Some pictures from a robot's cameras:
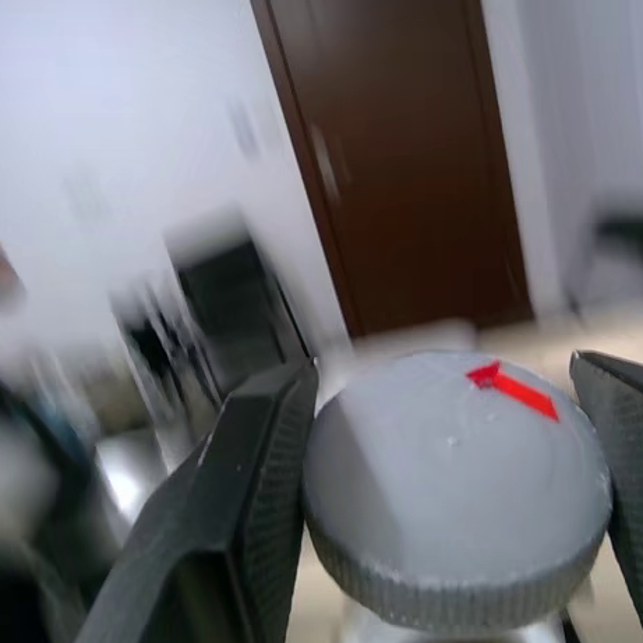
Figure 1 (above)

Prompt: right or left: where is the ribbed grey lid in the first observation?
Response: right

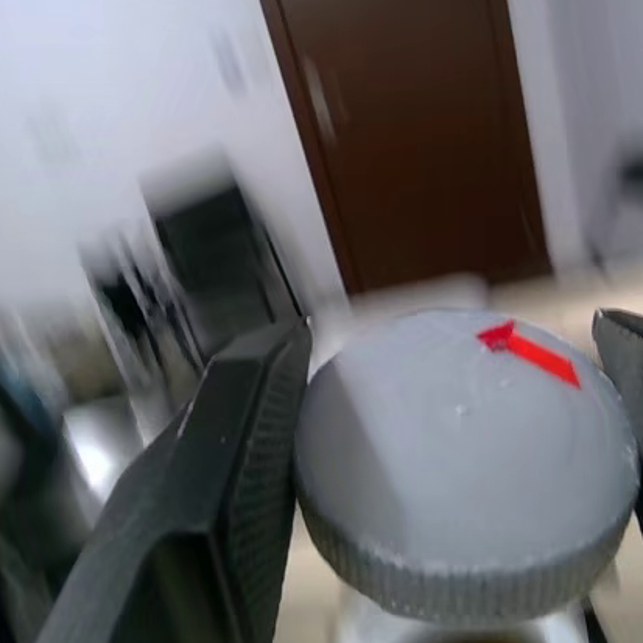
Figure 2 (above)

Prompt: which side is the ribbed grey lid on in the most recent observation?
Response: right

